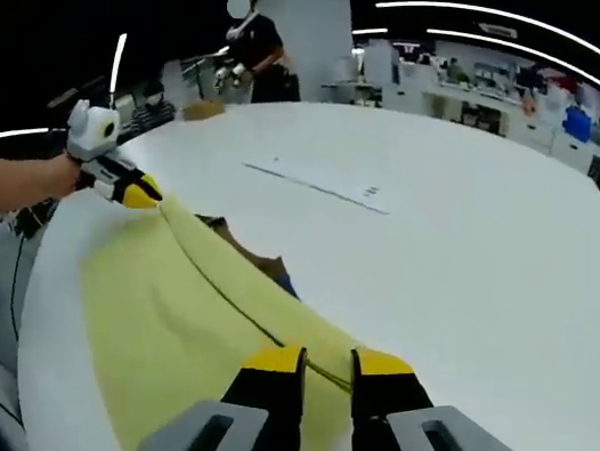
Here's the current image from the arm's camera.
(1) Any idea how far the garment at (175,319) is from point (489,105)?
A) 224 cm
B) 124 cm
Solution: A
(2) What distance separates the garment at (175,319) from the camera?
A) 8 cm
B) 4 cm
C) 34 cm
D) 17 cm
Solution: D
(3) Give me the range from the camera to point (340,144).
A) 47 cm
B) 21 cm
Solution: A
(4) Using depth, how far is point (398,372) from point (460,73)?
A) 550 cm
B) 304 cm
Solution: A
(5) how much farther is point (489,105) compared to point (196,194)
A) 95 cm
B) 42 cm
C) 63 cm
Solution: A
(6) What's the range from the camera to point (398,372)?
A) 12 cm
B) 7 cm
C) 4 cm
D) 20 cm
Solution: B
